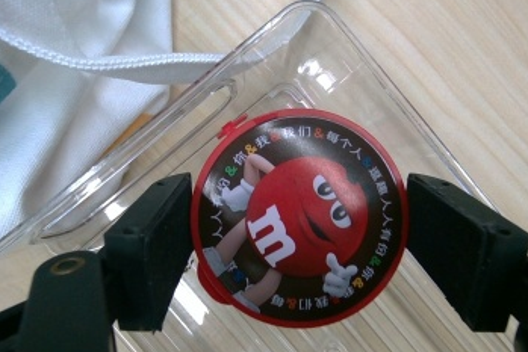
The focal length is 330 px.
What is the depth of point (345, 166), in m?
0.078
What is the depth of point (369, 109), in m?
0.181
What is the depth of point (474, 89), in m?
0.185
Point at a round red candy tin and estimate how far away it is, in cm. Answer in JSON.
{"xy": [298, 221], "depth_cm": 7.8}
